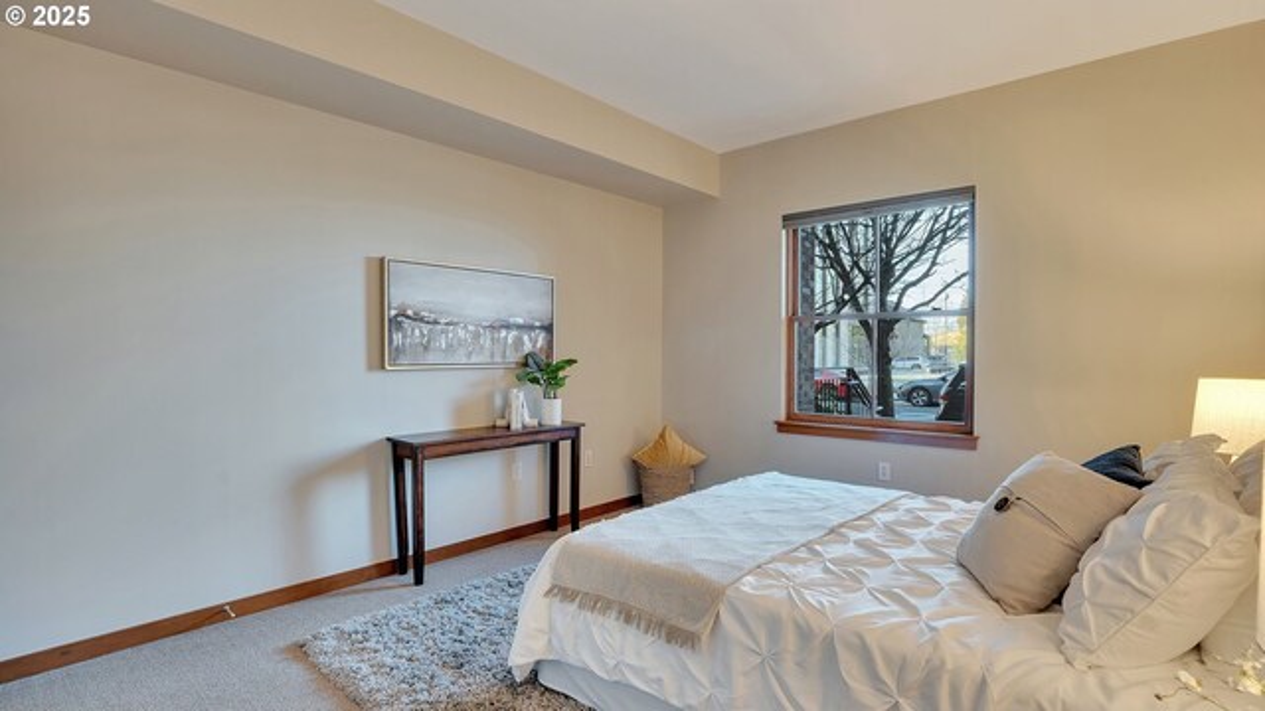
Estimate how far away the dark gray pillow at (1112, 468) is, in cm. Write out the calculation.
Endpoints: (1081, 465), (1142, 464)
Real size ≈ 19.4 cm
Size in pixels = √((1142 − 1081)² + (465 − 464)²) = 61 px
Focal length ≈ 640 px
Depth = focal length × real size / size in pixels = 640 × 19.4 / 61 = 203.5 cm
